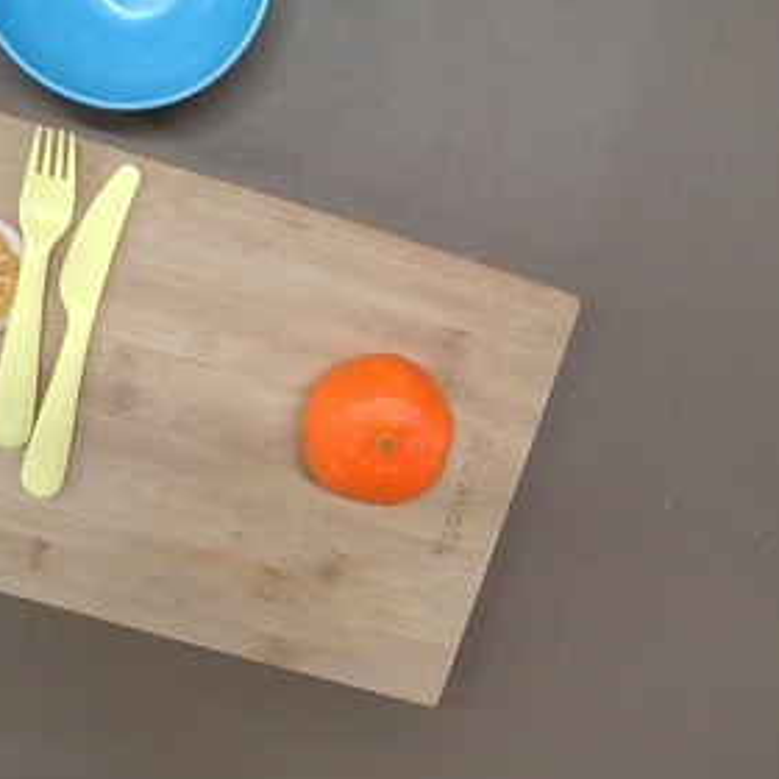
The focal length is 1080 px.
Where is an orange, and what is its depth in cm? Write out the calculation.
Location: (376, 410)
Edges: (304, 429), (452, 429)
Span in the image = 452 - 304 = 148 px
Real span: about 7.0 cm
Distance = focal length * real span / span in the image = 1080 * 7.0 / 148 = 51.1 cm
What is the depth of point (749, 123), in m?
0.55
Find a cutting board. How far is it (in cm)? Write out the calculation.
Location: (193, 532)
Edges: (139, 630), (272, 199)
Span in the image = sqrt((272 - 139)^2 + (630 - 199)^2) = 451 px
Real span: about 23.9 cm
Distance = focal length * real span / span in the image = 1080 * 23.9 / 451 = 57.2 cm
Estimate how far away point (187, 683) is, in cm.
60.5
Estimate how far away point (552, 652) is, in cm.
61.3
